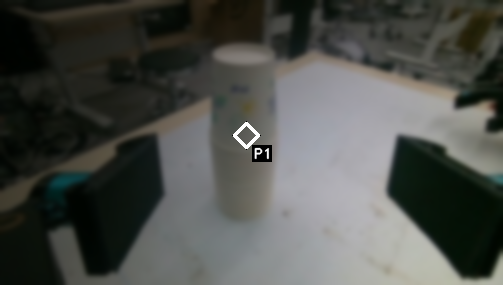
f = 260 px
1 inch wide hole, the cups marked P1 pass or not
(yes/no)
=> No
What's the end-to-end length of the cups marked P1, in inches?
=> 7.6
